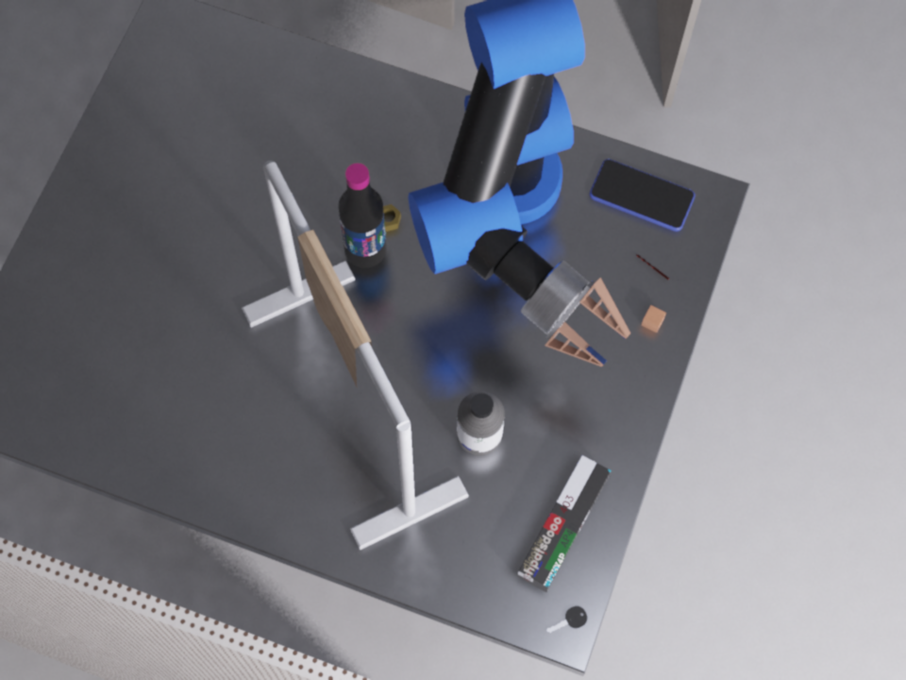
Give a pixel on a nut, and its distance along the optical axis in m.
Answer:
(394, 212), 2.143 m

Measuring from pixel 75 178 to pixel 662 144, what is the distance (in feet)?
4.013

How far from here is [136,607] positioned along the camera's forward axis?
4.738 feet

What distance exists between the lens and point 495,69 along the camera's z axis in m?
1.784

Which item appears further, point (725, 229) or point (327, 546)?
point (725, 229)

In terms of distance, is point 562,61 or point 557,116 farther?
point 557,116

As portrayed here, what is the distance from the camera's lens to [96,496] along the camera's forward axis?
2.659 metres

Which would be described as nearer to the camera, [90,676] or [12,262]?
[12,262]

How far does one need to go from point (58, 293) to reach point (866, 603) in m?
1.463

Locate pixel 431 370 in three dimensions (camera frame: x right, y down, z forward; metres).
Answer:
(-0.029, 0.042, 2.070)

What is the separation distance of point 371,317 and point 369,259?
8.2 cm

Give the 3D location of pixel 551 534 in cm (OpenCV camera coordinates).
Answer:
(12.8, 25.2, 195.2)

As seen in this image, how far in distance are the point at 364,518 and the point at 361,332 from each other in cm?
41.2

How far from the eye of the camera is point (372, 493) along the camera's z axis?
2.007 metres

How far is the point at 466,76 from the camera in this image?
2.973 m

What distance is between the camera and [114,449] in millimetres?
2026

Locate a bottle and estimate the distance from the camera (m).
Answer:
(479,423), 1.935 m

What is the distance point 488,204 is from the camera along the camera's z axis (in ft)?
6.103

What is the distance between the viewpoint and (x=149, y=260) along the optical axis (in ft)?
6.976
